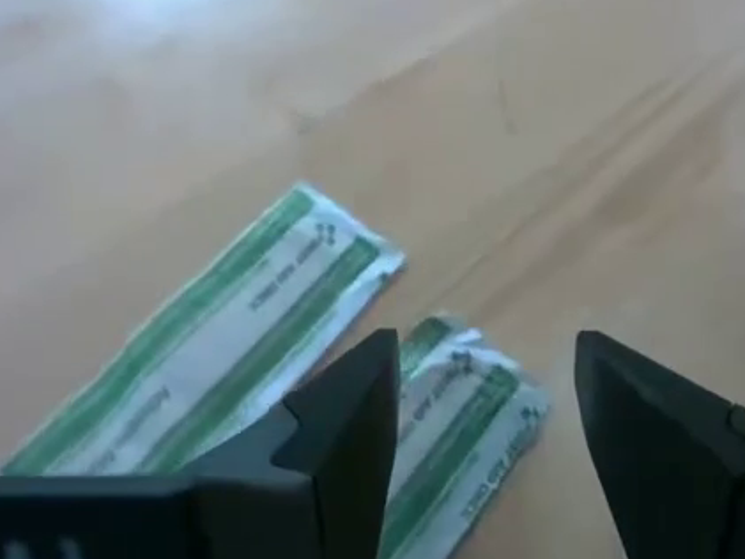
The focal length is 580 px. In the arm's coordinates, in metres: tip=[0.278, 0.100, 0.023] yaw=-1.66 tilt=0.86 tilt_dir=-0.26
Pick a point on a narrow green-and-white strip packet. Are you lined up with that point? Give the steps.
Narrow green-and-white strip packet: at (232, 342)
Spot straight below the gripper: (484, 377)
Error right in the picture ≈ -0.051 m
Error up in the picture ≈ 0.005 m
Picture right, in the arm's axes = (cos(yaw), sin(yaw)) = (cos(-1.66), sin(-1.66)) = (-0.089, -0.996)
Picture up, in the arm's axes = (-sin(yaw), cos(yaw)) = (0.996, -0.089)
Move = error right × picture right + error up × picture up = -0.051 × (-0.089, -0.996) + 0.005 × (0.996, -0.089) = (0.010, 0.050) m
New position = tip + move = (0.278, 0.100) + (0.010, 0.050) = (0.288, 0.150) m
Length of the move = √(0.010² + 0.050²) = 0.051 m
Lined up (within 0.02 m)? 0.051 ≥ 0.02, so no
